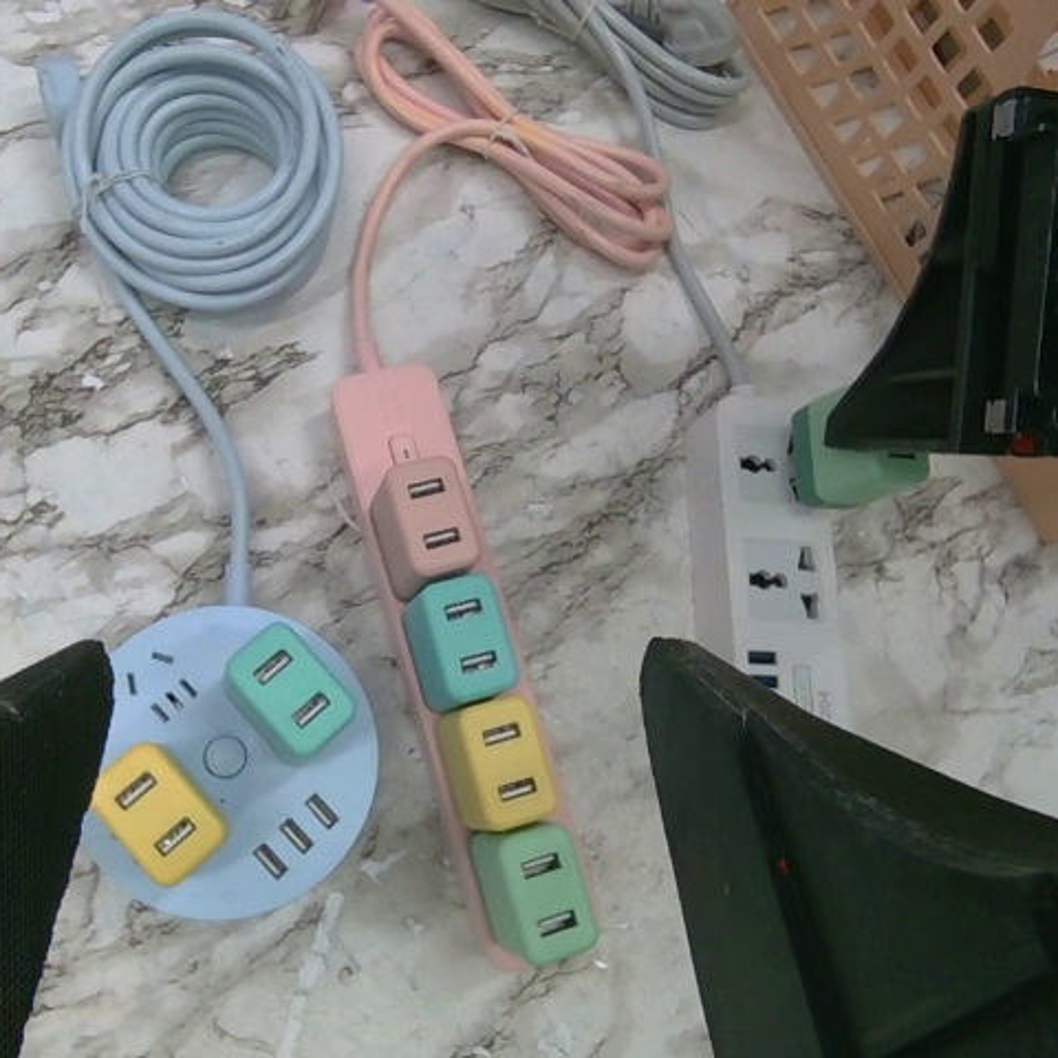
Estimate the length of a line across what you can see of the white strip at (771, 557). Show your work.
Actual size ≈ 5.7 cm
Opposite edges: (690, 564), (831, 553)
Size in pixels = √((831 − 690)² + (564 − 553)²) = 141 px
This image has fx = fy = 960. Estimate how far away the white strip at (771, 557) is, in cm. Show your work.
Depth = focal length × actual size ÷ size in pixels = 960 × 5.7 ÷ 141 = 38.8 cm
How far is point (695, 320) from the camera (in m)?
0.45
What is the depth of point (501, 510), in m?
0.41
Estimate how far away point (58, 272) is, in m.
0.40
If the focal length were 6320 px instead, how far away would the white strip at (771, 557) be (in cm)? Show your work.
Depth = focal length × actual size ÷ size in pixels = 6320 × 5.7 ÷ 141 = 255.5 cm
